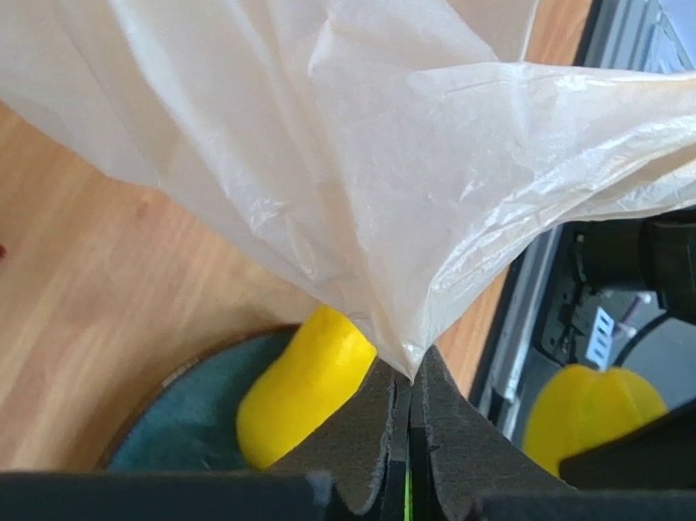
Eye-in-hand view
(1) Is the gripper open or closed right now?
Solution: Closed
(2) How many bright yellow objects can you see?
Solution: Two
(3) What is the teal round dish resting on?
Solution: The wooden tabletop
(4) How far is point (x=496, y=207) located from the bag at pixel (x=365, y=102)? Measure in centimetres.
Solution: 3 cm
